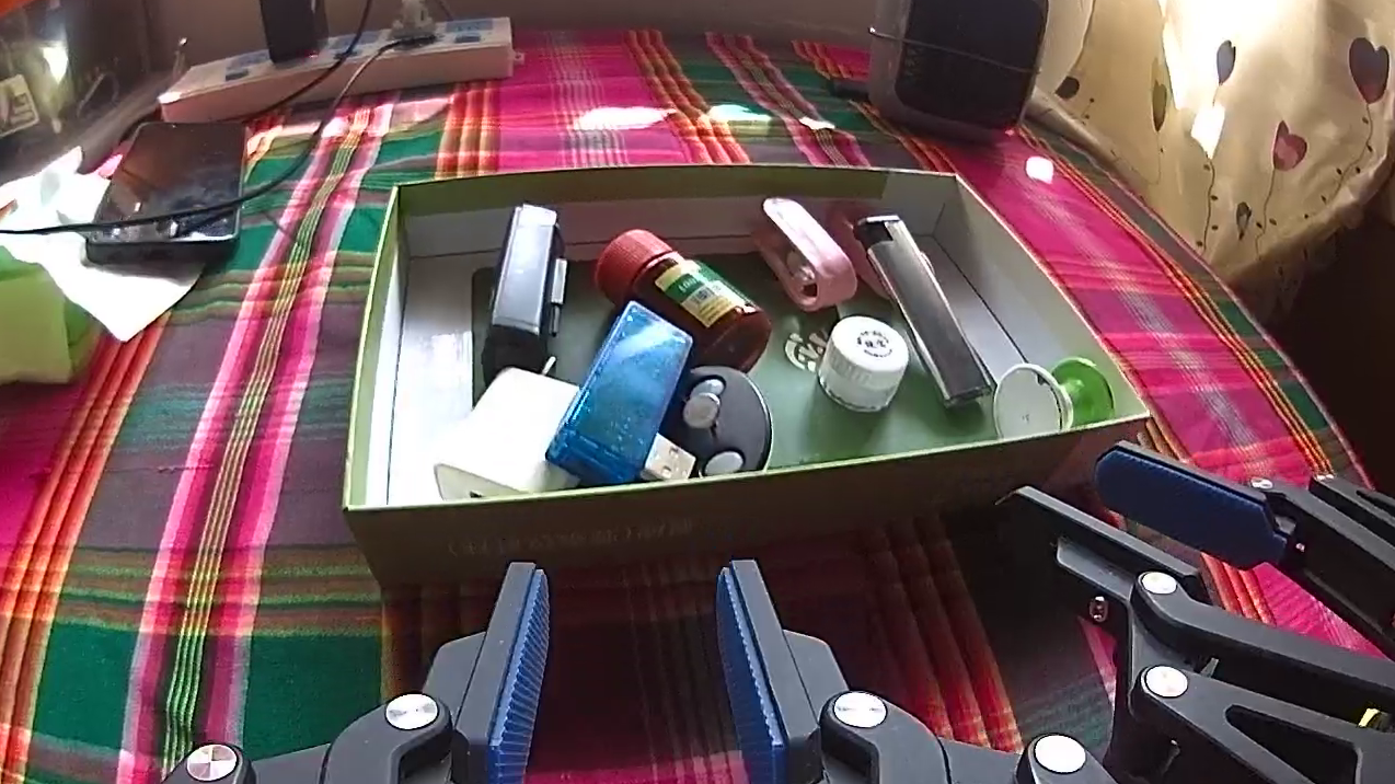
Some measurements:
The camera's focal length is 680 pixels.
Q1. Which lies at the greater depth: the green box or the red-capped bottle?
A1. red-capped bottle

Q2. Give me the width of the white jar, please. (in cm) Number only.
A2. 2.7

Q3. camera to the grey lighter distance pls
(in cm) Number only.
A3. 22.2

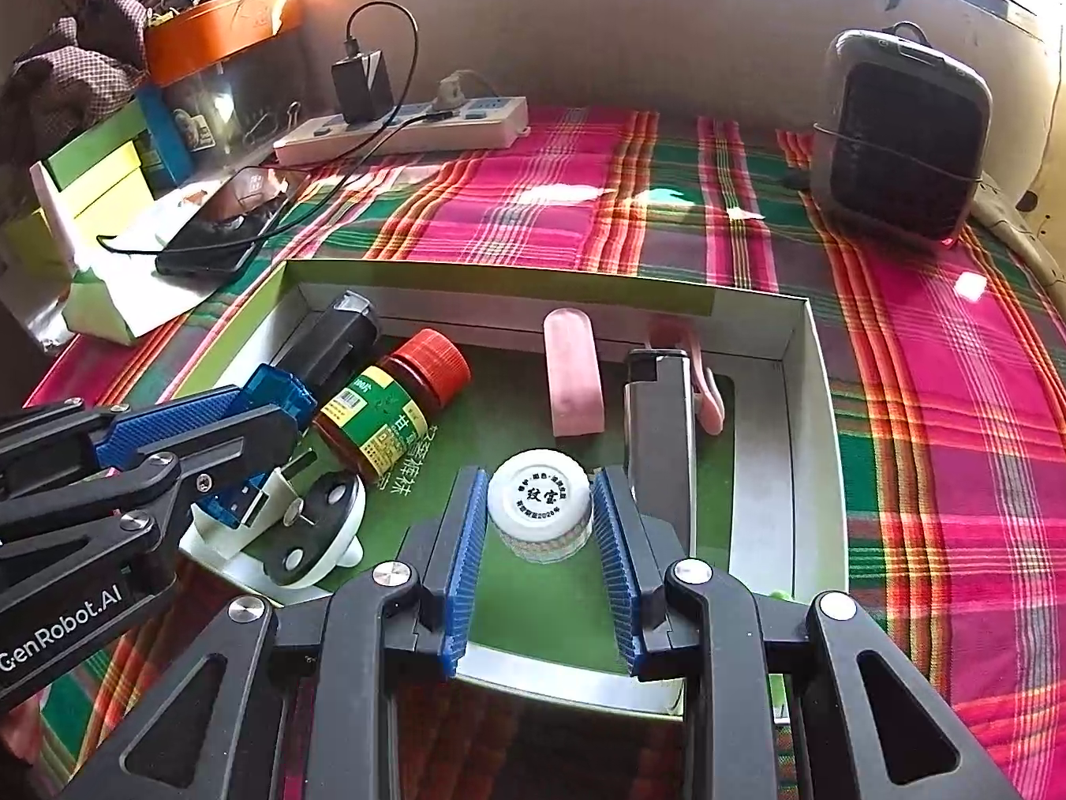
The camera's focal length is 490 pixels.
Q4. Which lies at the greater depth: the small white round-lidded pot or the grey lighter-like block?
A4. grey lighter-like block

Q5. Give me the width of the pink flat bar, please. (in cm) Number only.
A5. 1.8

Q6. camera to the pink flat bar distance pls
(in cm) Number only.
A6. 16.6

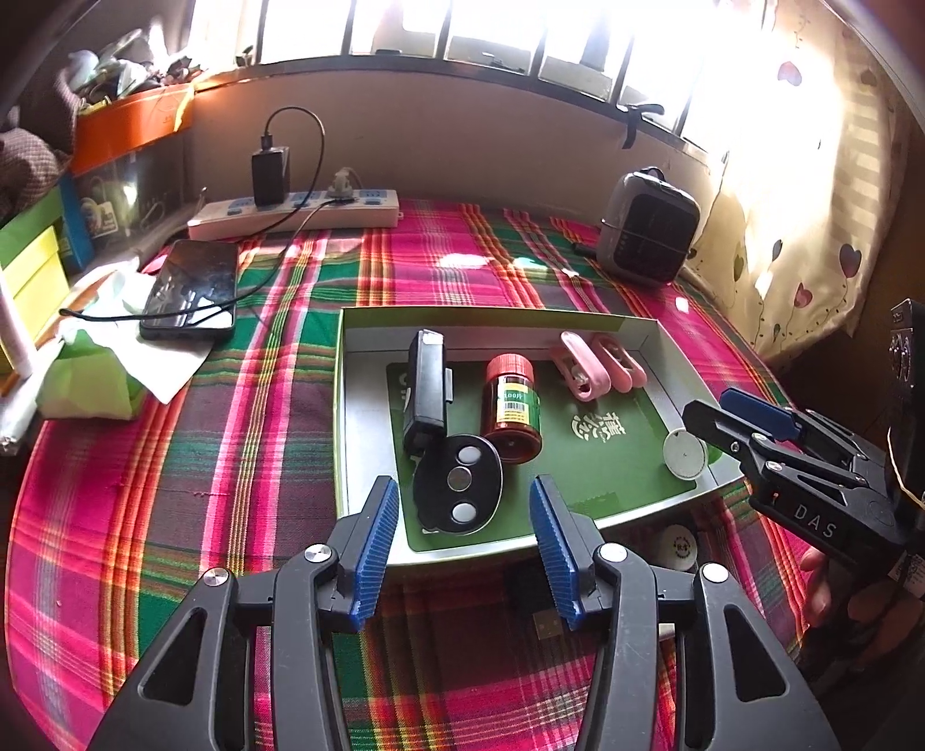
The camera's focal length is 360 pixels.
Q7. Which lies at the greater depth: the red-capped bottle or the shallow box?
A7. shallow box

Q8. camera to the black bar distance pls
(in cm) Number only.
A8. 17.6

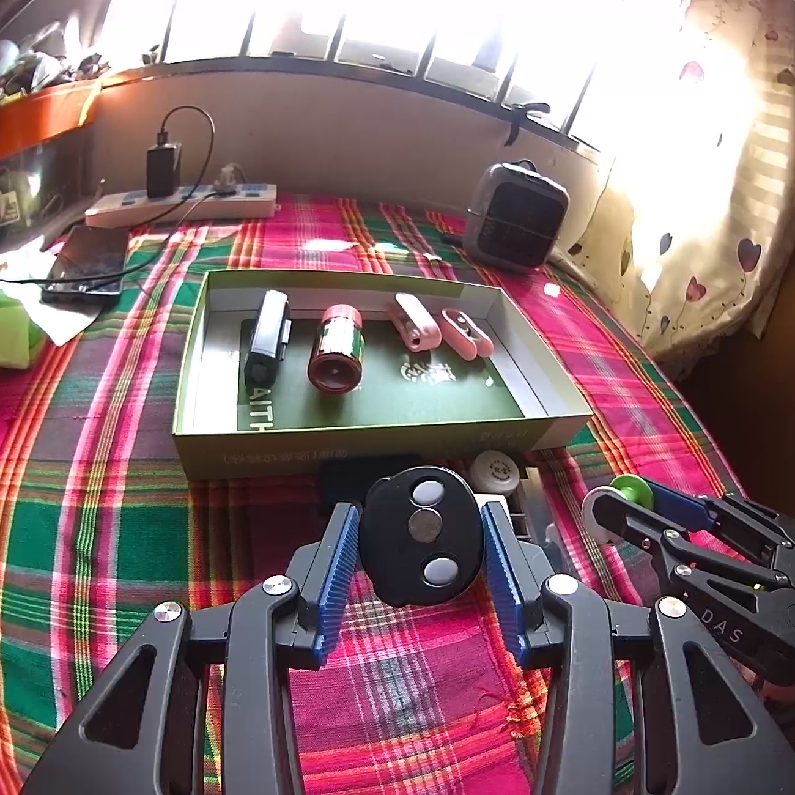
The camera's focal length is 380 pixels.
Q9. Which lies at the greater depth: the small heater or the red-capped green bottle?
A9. small heater

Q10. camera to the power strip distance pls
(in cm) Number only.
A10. 32.8

